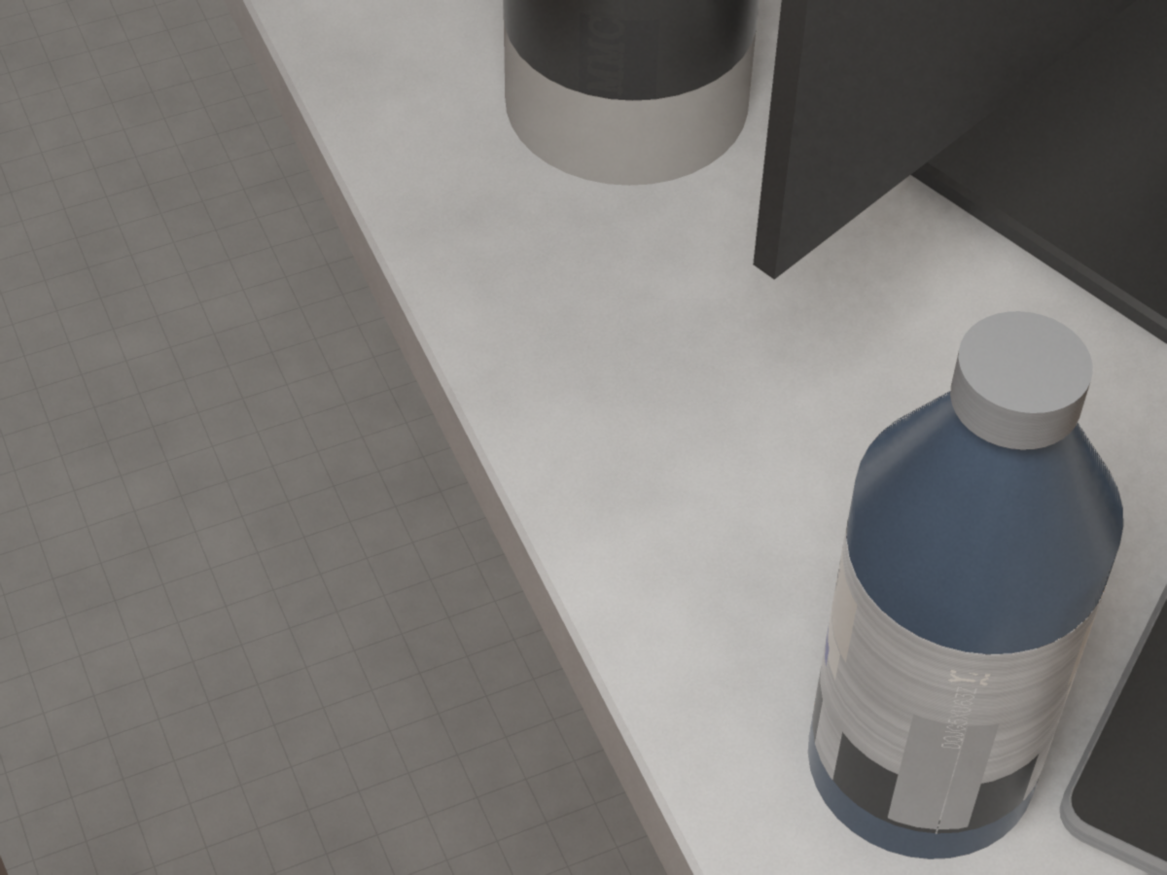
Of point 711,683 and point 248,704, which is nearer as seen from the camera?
point 711,683

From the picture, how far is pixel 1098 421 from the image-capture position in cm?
71.3

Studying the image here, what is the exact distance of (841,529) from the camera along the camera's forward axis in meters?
0.685

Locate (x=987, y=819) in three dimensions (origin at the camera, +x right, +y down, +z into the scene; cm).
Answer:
(10.9, 10.3, 60.3)

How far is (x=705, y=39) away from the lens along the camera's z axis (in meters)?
0.733

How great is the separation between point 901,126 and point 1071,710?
176 millimetres

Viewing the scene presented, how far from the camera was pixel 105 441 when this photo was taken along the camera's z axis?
1.636 m

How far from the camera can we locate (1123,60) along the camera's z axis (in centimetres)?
80.5

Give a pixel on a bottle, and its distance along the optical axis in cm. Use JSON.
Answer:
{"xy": [965, 597], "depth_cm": 52.0}

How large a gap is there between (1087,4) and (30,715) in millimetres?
1027

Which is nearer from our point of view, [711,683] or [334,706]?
[711,683]

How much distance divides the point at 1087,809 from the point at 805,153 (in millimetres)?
198

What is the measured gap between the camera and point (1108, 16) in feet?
2.230

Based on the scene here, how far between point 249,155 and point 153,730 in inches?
21.46

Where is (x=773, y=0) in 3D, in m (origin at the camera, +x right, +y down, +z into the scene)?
(0.072, -0.165, 0.838)

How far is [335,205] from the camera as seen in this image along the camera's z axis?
793 millimetres

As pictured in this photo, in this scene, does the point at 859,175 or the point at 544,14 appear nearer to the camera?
the point at 859,175

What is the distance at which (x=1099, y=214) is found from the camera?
0.757 m
